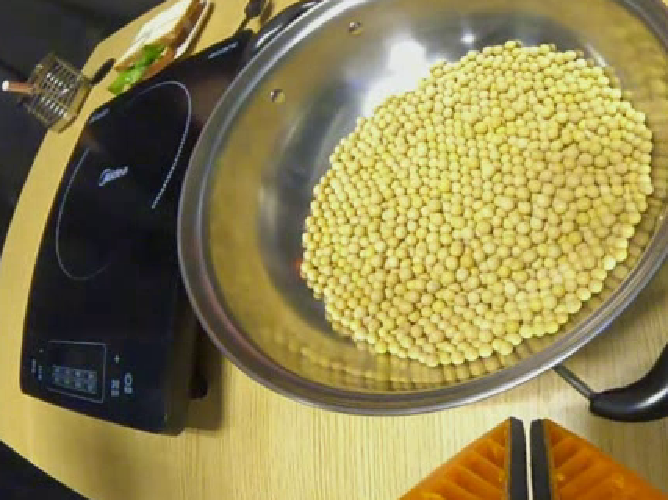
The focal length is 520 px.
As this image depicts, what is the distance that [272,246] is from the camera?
28.7 cm

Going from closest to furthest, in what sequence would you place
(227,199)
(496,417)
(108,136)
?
(496,417) → (227,199) → (108,136)

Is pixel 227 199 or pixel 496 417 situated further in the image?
pixel 227 199

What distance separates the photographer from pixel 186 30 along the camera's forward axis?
550mm

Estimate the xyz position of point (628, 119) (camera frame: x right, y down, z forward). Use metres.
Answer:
(0.129, -0.070, 0.199)

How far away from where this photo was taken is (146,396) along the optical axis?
0.941ft

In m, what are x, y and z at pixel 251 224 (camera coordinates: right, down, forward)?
(-0.047, -0.016, 0.289)

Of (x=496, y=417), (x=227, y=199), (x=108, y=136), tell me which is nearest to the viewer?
(x=496, y=417)

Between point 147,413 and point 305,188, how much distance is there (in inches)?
7.10

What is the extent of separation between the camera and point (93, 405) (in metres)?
0.320

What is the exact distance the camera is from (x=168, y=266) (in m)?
0.316

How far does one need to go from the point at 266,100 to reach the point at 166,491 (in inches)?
11.93

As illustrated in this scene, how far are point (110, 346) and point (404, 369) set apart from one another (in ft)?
0.723

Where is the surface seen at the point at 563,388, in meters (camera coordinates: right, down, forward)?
(0.094, 0.067, 0.194)

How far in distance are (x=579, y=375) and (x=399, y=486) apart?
105 mm

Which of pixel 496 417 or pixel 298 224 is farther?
pixel 298 224

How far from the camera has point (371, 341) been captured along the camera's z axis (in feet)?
0.768

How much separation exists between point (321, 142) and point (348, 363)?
0.157m

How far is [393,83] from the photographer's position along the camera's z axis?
29.9 centimetres

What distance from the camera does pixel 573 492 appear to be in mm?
93

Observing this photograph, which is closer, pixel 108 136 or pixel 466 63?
pixel 466 63

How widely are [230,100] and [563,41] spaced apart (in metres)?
0.194

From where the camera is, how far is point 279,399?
11.10 inches
